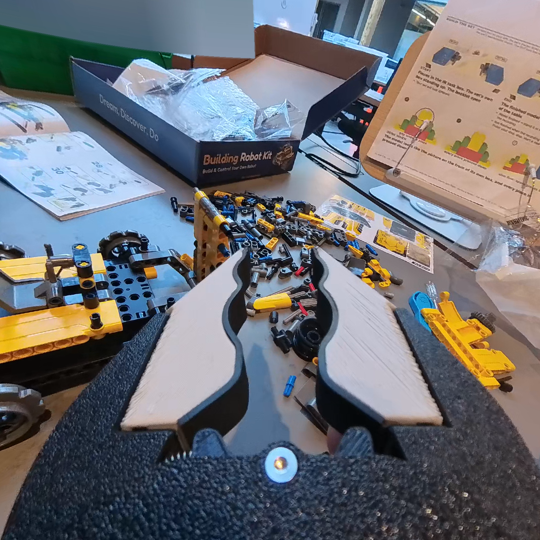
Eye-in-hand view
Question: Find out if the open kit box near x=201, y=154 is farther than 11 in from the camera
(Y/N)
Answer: Y.

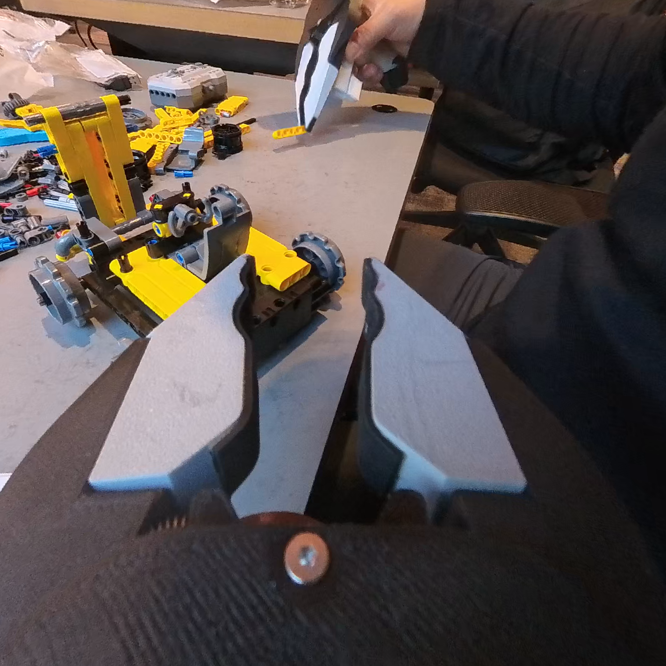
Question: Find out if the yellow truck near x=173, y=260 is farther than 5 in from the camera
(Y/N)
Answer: Y.

